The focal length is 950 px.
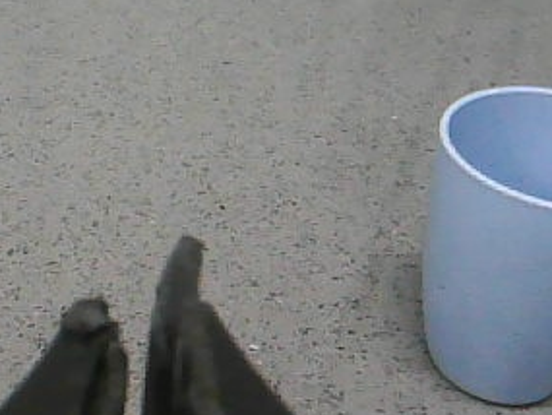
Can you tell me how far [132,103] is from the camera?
0.55 m

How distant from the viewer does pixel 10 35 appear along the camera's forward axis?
60.8 centimetres

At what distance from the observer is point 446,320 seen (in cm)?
37.8

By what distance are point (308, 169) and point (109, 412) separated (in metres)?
0.41

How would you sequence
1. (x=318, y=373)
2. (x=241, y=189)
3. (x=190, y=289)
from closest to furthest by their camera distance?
(x=190, y=289) → (x=318, y=373) → (x=241, y=189)

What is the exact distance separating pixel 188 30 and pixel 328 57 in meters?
0.10

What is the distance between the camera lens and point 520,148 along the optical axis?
1.279 ft

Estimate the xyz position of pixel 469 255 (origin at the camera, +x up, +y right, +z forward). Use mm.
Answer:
(-16, 67, 349)

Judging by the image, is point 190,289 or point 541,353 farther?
point 541,353

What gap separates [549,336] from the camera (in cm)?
35.9

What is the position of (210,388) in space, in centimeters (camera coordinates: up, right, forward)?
(-1.8, -0.7, 9.5)

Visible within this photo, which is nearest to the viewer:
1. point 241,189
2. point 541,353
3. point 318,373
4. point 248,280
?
point 541,353

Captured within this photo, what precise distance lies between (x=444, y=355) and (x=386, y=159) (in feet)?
0.52

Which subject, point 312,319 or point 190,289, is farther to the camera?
point 312,319

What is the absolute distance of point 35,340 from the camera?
0.39 m

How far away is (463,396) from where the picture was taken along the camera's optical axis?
0.40 m

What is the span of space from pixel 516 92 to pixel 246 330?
5.74 inches

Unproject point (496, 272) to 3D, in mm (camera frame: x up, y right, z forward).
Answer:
(-22, 75, 344)

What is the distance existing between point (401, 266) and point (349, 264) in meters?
0.02

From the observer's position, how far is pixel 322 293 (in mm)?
435

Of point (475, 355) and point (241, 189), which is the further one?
point (241, 189)

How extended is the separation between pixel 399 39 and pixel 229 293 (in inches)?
11.09

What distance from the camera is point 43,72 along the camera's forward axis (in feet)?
1.88
